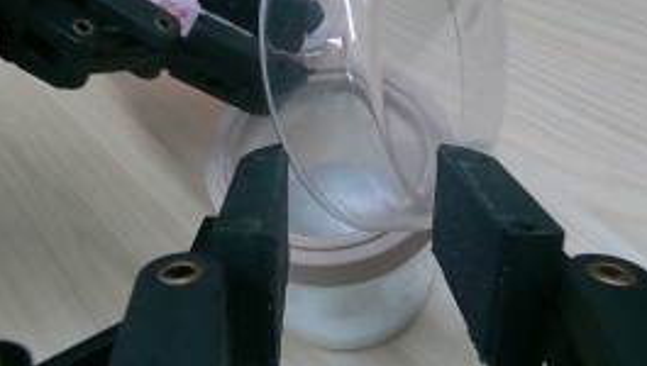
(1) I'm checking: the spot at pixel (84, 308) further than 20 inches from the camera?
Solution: No.
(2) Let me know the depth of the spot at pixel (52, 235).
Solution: 10.7 inches.
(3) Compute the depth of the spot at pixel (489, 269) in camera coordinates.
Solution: 3.1 inches.
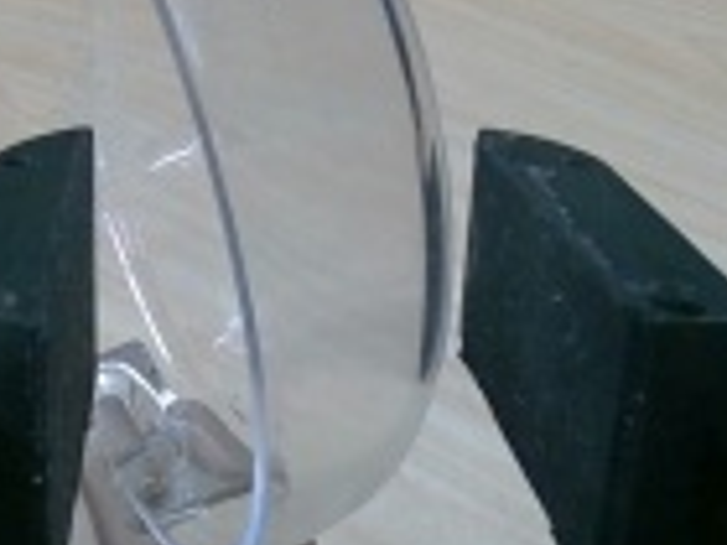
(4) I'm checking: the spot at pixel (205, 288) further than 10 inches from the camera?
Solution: No.
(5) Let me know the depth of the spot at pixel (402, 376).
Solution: 3.7 inches.
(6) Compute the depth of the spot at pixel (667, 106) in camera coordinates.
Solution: 12.5 inches.
